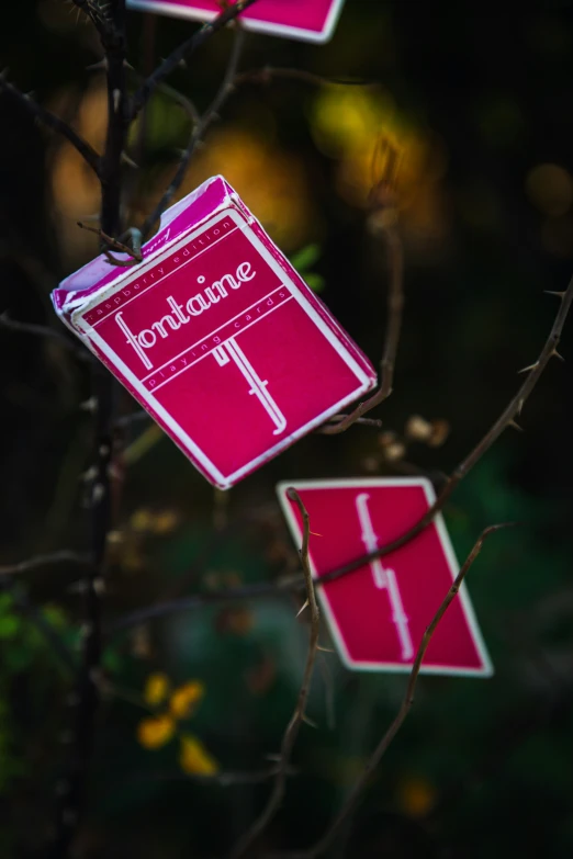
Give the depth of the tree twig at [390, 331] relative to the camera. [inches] 15.3
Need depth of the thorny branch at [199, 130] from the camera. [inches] 14.8
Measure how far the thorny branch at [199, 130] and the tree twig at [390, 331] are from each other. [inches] 4.2
